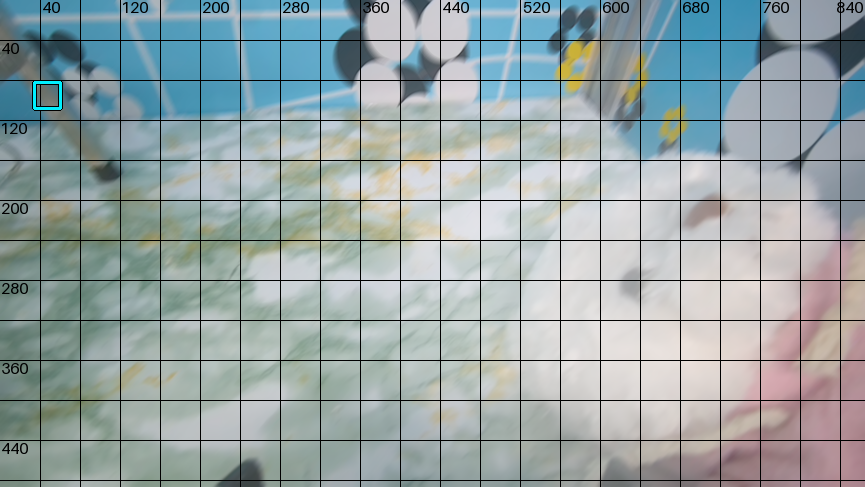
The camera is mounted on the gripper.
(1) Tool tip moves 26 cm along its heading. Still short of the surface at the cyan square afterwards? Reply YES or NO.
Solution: NO
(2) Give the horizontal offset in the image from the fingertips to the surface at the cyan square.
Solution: About 25.4 cm left, I think.
